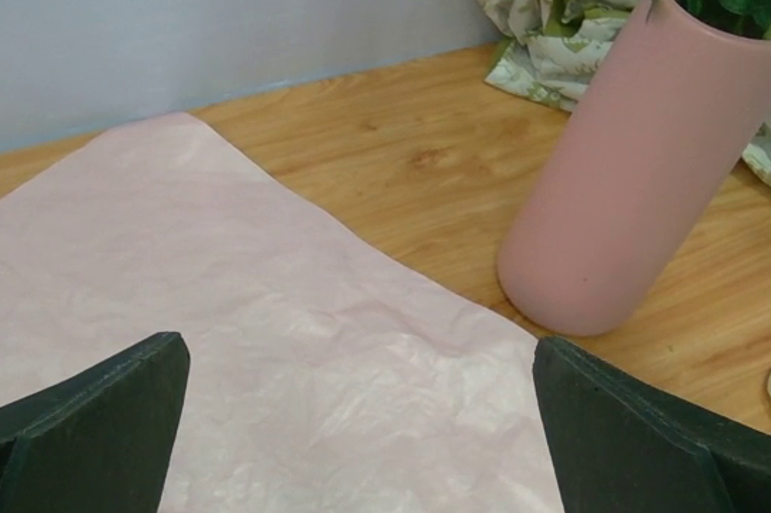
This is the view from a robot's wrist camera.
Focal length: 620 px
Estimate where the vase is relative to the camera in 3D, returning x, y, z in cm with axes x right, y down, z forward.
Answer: (17.8, -10.0, 32.9)
